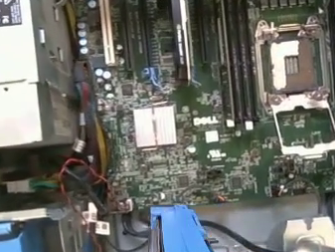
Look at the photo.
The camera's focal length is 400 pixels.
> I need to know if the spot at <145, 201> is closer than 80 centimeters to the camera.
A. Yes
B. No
A
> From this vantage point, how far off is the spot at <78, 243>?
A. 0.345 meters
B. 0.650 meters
A
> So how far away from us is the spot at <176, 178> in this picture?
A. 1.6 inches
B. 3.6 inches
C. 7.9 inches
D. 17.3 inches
D
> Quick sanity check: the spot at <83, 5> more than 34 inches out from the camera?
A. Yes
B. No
B
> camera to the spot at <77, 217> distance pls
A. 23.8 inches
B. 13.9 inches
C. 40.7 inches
B
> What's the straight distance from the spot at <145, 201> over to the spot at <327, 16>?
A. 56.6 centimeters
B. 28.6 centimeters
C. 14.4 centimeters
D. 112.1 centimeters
B
